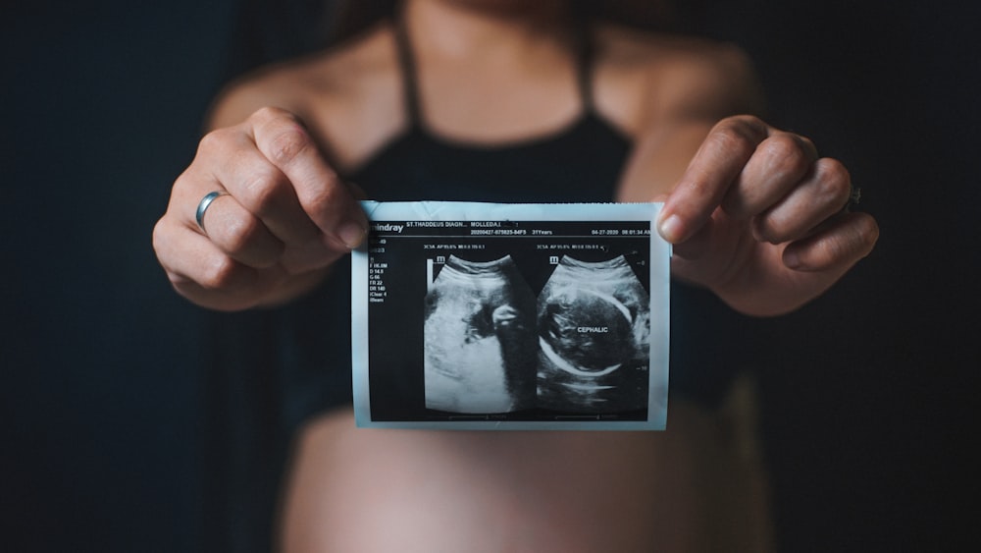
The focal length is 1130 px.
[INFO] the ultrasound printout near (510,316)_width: 14.0 centimetres.
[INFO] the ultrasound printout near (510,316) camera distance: 50.6 centimetres.
